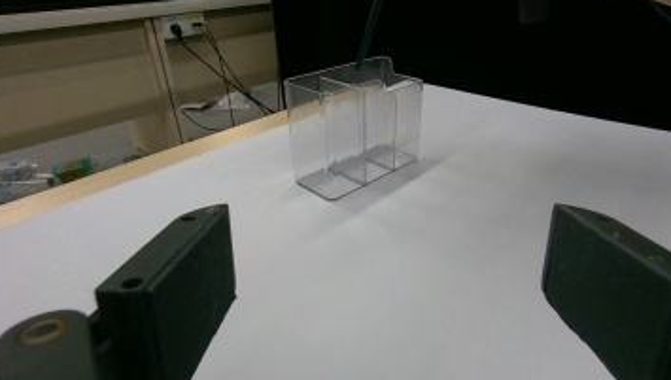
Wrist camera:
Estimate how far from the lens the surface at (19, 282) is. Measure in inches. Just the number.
11.7
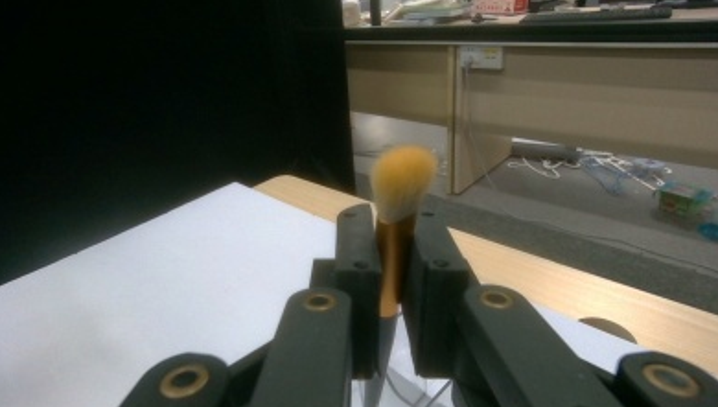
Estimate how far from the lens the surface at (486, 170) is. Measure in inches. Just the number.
79.7
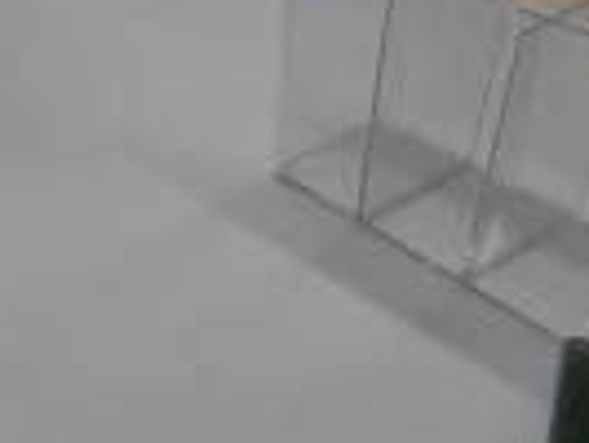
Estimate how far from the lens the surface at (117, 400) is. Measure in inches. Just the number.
10.1
